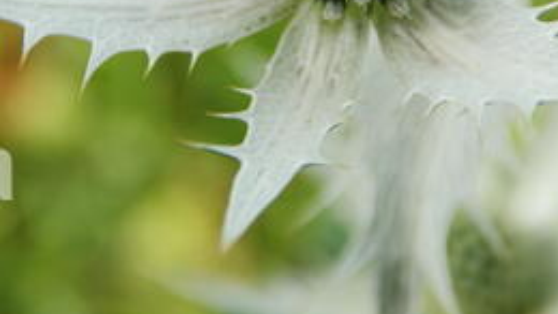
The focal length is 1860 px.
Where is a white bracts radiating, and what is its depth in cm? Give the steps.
Location: (295, 110)
Endpoints: (226, 241), (346, 20)
Span in pixels = sqrt((346 - 226)**2 + (241 - 20)**2) = 251 px
Physical span ~ 2.5 cm
Distance from the camera = focal length * physical span / span in pixels = 1860 * 2.5 / 251 = 18.5 cm
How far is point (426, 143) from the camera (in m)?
0.20
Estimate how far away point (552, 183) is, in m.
0.28
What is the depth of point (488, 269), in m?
0.27
